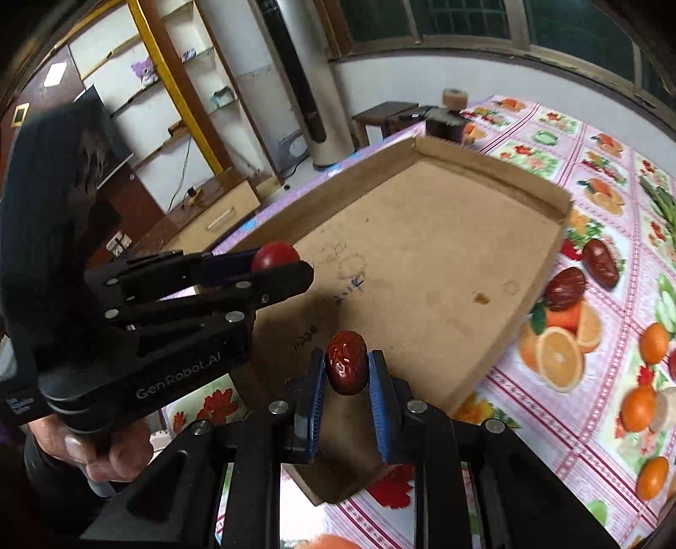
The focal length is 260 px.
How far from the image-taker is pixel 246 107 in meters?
1.406

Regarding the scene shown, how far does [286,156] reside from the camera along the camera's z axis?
77.22 inches

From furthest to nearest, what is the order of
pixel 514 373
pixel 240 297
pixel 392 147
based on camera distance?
1. pixel 392 147
2. pixel 514 373
3. pixel 240 297

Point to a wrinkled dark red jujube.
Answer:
(347, 362)

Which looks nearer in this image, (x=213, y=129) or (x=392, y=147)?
(x=392, y=147)

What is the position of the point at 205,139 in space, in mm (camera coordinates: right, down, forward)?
(-984, -1063, 1416)

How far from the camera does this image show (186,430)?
0.205 feet

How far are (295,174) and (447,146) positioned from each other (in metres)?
2.006

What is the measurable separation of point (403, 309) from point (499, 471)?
13.9cm

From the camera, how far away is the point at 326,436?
0.472 ft

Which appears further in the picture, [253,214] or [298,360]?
[253,214]

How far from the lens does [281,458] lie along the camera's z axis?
6.6cm

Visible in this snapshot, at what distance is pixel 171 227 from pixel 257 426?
1.832 m

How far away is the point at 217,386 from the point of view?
179mm

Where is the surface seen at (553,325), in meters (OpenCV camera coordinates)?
(0.154, 0.026, 0.145)

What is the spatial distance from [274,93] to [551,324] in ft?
7.280

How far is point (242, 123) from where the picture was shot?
5.054 feet

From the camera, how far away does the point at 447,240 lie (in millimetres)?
209
